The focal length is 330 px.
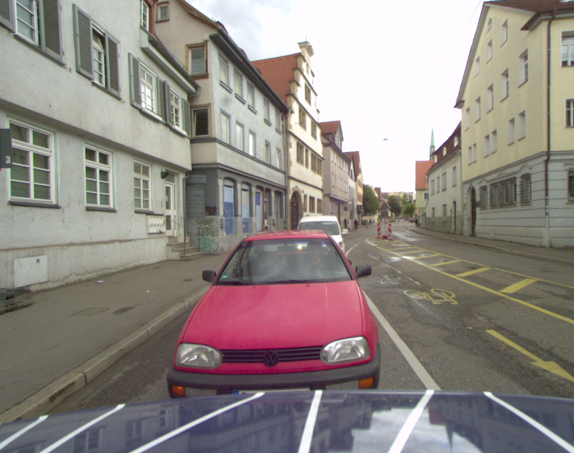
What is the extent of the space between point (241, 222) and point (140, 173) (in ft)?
20.4

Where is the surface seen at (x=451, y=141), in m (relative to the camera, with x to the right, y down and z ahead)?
(17.09, -8.78, 32.41)

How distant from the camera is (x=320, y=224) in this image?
11857 mm

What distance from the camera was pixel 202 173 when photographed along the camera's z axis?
14.7 metres

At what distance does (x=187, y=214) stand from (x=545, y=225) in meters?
16.6

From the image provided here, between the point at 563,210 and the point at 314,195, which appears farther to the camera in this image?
the point at 314,195

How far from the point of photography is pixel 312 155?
3029cm

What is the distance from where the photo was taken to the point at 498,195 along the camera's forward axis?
66.0 feet

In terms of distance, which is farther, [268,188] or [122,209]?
[268,188]

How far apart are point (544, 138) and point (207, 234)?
16127 millimetres

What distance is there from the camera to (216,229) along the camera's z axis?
47.8 feet

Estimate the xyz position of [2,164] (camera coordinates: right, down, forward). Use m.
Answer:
(-4.41, -0.97, 5.64)

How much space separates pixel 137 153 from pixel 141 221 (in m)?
2.14

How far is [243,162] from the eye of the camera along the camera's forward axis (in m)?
17.1

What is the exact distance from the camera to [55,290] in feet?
24.8

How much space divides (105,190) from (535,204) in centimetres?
1830

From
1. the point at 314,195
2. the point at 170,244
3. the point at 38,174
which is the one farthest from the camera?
the point at 314,195

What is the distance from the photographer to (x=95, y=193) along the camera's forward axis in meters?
9.14

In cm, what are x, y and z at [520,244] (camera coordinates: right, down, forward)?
(1267, 95, 1666)

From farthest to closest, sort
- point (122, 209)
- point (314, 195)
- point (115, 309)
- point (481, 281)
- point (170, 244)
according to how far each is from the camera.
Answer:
point (314, 195)
point (170, 244)
point (122, 209)
point (481, 281)
point (115, 309)

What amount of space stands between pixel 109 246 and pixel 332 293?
8064 mm

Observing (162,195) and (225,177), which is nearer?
(162,195)

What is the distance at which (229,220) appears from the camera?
15.9m
